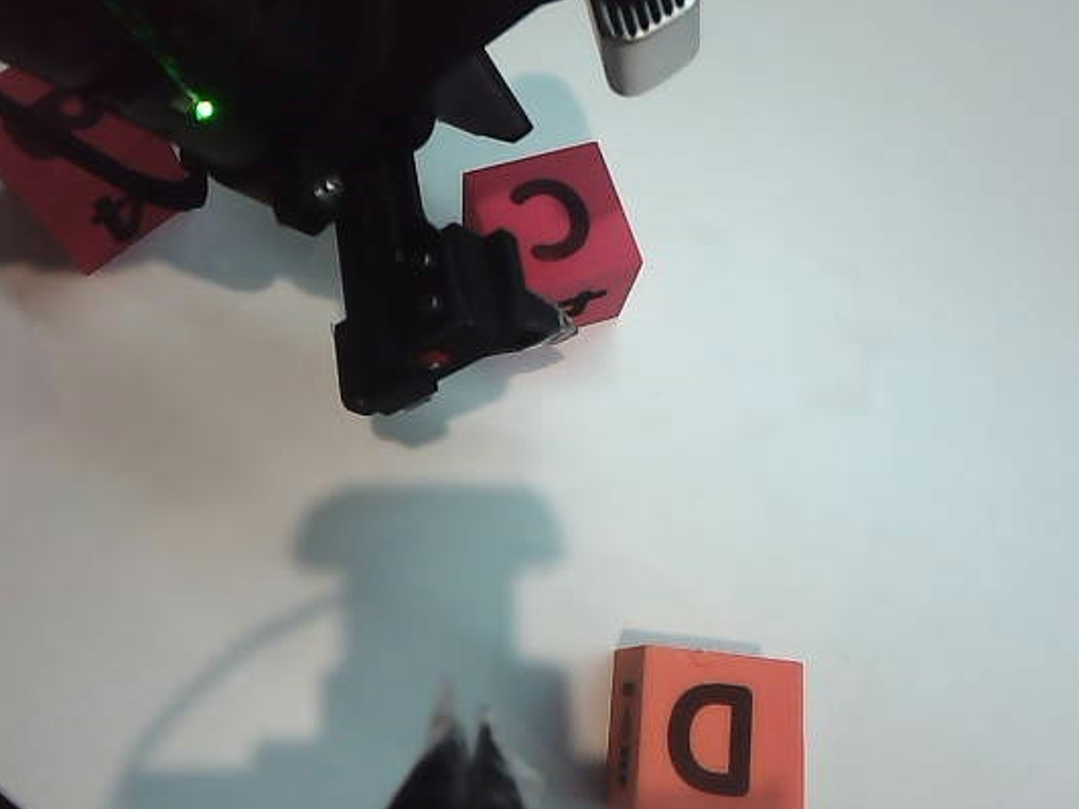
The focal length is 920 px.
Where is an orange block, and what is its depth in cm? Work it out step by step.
Position in the image: (706, 724)
Endpoints: (609, 734), (805, 750)
Apparent span = √((805 - 609)² + (750 - 734)²) = 197 px
Actual span ≈ 6.3 cm
Distance = focal length · actual span / apparent span = 920 · 6.3 / 197 = 29.4 cm
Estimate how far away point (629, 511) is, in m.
0.34
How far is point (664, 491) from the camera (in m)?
0.35
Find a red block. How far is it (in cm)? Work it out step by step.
Position in the image: (556, 199)
Endpoints: (523, 159), (583, 323)
Apparent span = √((583 - 523)² + (323 - 159)²) = 175 px
Actual span ≈ 6.4 cm
Distance = focal length · actual span / apparent span = 920 · 6.4 / 175 = 33.6 cm
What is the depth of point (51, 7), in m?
0.17
